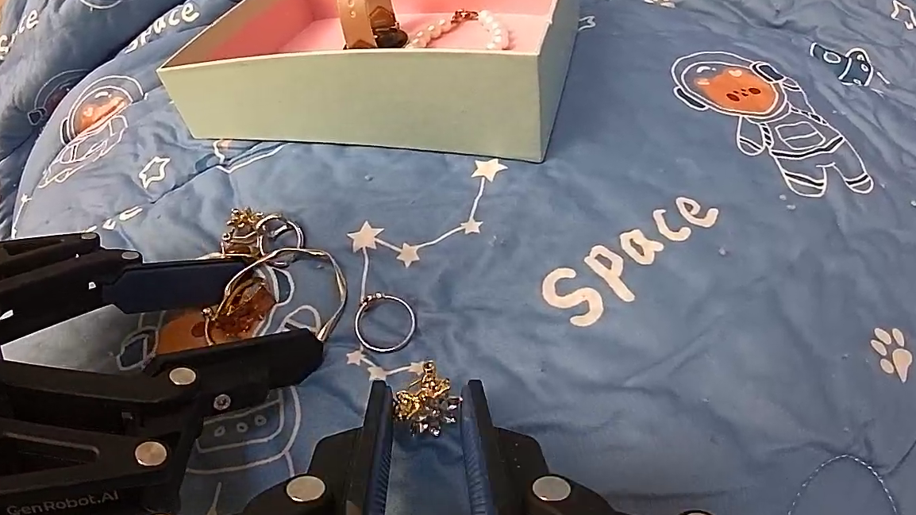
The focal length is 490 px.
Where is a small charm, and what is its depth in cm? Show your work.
Position in the image: (426, 406)
Opposite edges: (408, 426), (450, 381)
Size in pixels = sqrt((450 - 408)^2 + (426 - 381)^2) = 62 px
Actual size ≈ 1.7 cm
Depth = focal length * actual size / size in pixels = 490 * 1.7 / 62 = 13.4 cm
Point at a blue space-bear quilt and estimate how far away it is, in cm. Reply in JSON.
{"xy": [766, 291], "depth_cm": 13.3}
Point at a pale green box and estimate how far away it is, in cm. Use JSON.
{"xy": [462, 101], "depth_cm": 17.9}
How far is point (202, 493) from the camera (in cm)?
12.3
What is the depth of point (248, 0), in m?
0.268
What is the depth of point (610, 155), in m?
0.185
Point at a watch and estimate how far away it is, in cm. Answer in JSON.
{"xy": [365, 9], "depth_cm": 23.2}
